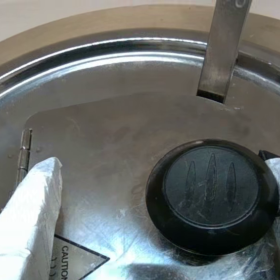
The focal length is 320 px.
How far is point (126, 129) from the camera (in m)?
0.141
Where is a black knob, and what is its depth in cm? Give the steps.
Pixel: (212, 193)
Opposite edges: (145, 197), (278, 197)
Size in the image = 278 - 145 = 133 px
Physical size ~ 4.0 cm
Depth = focal length * physical size / size in the image = 320 * 4.0 / 133 = 9.6 cm
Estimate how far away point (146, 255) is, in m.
0.113
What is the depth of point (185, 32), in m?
0.180
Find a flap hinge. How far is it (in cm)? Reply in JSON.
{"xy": [24, 154], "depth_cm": 14.8}
